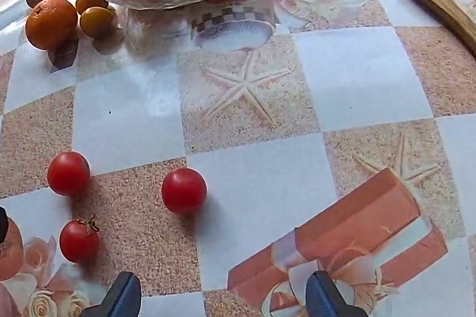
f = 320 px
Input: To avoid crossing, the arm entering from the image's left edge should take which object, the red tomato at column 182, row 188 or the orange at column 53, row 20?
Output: the orange
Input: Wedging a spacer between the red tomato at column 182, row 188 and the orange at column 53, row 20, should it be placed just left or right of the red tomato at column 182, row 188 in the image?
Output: left
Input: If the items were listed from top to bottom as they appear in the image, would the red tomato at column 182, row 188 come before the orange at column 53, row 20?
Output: no
